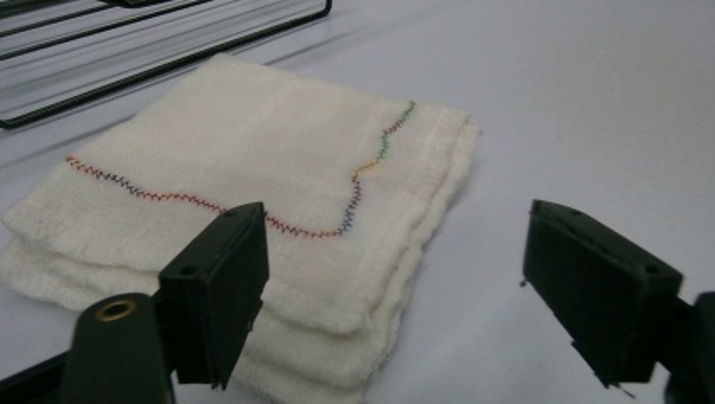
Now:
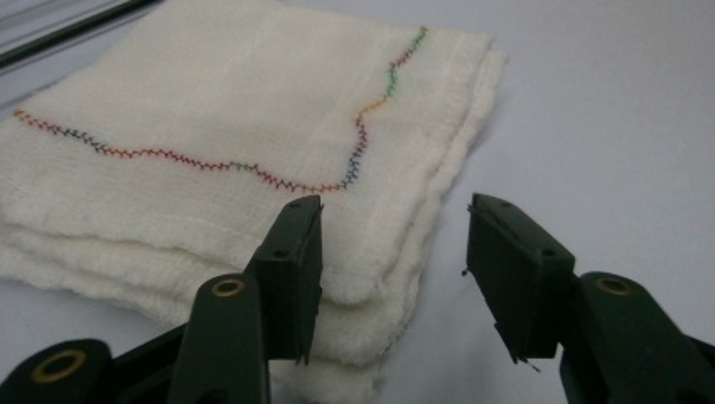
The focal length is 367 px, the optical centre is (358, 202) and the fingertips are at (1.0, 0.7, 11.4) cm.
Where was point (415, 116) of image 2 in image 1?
[402, 176]
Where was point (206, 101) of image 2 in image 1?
[224, 154]
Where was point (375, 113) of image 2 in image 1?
[369, 172]
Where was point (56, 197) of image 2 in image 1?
[94, 231]
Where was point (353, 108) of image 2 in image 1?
[350, 167]
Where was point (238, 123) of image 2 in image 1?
[251, 175]
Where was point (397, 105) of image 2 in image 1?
[387, 166]
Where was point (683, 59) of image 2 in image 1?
[632, 136]
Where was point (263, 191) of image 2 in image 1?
[271, 234]
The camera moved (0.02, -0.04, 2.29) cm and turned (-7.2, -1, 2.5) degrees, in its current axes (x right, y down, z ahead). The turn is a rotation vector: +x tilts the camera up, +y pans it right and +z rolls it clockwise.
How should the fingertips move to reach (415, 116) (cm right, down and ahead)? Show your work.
Same point in image 1: (402, 176)
Lens distortion: small
Corrected for the turn = (402, 176) rotated by (7.2, 1, -2.5) degrees = (407, 127)
Shift in y = 127 − 116 = 11 px
Pixels from centre = 127 − 202 = -75 px
Depth = (focal length × move down − pixels from centre × move ahead) ÷ shift = (367 × (-0.04) − (-75) × 2.29) ÷ 11 = (-14.68 − (-171.75)) ÷ 11 = 157.07 ÷ 11 = 14.3 cm
Right of the camera = (x − centre x) × depth ÷ focal length = (415 − 358) × 14.3 ÷ 367 = 2.2 cm
Down from the camera = (y − centre y) × depth ÷ focal length = (116 − 202) × 14.3 ÷ 367 = -3.4 cm
From the fingertips = (right, down, depth) − fingertips = (2.2, -3.4, 14.3) − (1.0, 0.7, 11.4) = (1.2, -4.1, 2.9) cm
Between the fingers? no
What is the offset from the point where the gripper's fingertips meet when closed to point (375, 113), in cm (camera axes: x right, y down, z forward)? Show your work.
Same point in image 1: (369, 172)
Lens distortion: small
Corrected for the turn = (369, 172) rotated by (7.2, 1, -2.5) degrees = (373, 124)
Shift in y = 124 − 113 = 11 px
Pixels from centre = 124 − 202 = -78 px
Depth = (focal length × move down − pixels from centre × move ahead) ÷ shift = (367 × (-0.04) − (-78) × 2.29) ÷ 11 = (-14.68 − (-178.62)) ÷ 11 = 163.94 ÷ 11 = 14.9 cm
Right of the camera = (x − centre x) × depth ÷ focal length = (375 − 358) × 14.9 ÷ 367 = 0.7 cm
Down from the camera = (y − centre y) × depth ÷ focal length = (113 − 202) × 14.9 ÷ 367 = -3.6 cm
From the fingertips = (right, down, depth) − fingertips = (0.7, -3.6, 14.9) − (1.0, 0.7, 11.4) = (-0.3, -4.3, 3.5) cm
Between the fingers? no
